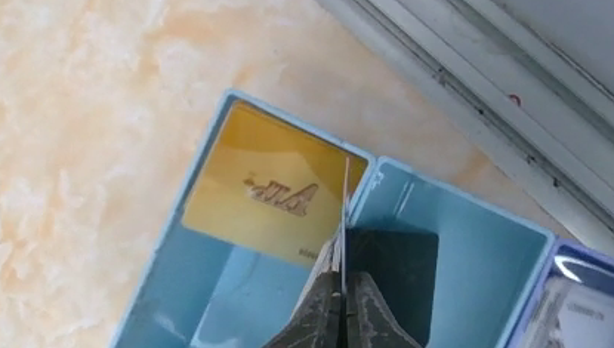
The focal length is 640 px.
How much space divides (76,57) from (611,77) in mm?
302

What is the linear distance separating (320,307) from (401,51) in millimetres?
257

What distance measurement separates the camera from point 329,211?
0.292 meters

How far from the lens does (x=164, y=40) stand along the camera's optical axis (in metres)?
0.373

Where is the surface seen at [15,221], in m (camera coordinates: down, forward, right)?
(0.028, 0.394, -0.172)

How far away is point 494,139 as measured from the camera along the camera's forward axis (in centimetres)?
33.4

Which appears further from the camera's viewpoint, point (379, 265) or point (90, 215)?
point (90, 215)

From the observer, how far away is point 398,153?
326mm

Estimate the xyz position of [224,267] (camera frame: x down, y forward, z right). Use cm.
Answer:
(4.9, 33.7, -4.2)

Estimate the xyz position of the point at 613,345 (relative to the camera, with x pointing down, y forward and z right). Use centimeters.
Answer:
(7.0, 24.9, 12.5)

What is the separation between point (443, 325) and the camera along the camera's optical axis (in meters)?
0.305

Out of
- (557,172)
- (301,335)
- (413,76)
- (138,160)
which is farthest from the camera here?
(138,160)

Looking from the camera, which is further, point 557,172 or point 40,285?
point 40,285

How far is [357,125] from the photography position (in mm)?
334

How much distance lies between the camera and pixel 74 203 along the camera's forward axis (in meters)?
0.382

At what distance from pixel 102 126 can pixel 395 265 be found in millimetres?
196

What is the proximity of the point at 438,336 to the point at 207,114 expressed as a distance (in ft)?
0.564

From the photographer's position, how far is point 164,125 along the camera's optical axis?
368mm

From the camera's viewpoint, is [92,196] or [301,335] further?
[92,196]

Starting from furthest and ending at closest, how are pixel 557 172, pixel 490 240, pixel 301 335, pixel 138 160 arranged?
pixel 138 160 → pixel 557 172 → pixel 490 240 → pixel 301 335

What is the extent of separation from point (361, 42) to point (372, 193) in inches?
4.50

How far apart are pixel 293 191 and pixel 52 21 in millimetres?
209

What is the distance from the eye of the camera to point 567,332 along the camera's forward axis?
0.768 feet
